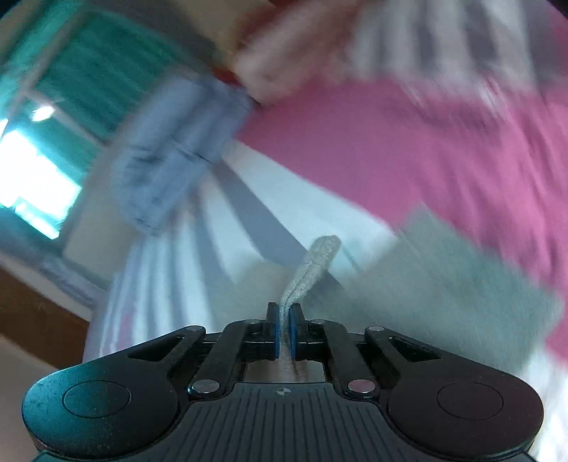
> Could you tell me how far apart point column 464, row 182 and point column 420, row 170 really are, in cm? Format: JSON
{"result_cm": 5.0}
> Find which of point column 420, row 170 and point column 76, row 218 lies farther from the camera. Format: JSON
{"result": "point column 76, row 218"}
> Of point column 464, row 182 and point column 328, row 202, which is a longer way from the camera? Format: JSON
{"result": "point column 328, row 202"}
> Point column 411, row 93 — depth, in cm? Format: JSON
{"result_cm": 29.9}
